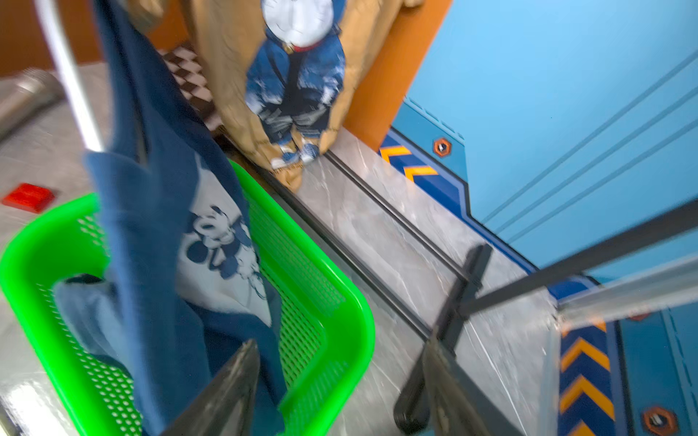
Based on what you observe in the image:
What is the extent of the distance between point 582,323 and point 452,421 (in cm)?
72.2

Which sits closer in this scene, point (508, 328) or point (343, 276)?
point (343, 276)

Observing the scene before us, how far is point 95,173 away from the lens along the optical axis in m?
0.10

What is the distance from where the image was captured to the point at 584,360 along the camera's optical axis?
502 mm

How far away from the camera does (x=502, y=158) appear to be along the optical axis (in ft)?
1.70

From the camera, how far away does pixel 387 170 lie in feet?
2.11

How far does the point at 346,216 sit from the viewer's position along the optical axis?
1.715 ft

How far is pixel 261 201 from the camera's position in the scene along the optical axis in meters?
0.37

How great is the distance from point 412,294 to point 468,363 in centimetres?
13.8

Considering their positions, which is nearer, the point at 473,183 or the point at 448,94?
the point at 448,94

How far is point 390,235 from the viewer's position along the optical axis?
1.739 ft

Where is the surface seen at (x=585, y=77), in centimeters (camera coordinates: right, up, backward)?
(38.9, 20.2, -38.9)

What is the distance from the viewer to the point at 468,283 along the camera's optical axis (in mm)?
476

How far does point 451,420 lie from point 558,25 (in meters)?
0.54

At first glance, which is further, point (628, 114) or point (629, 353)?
point (629, 353)

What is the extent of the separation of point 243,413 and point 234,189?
0.986ft

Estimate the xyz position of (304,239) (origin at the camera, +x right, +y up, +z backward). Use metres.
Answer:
(-0.054, -0.036, -0.353)
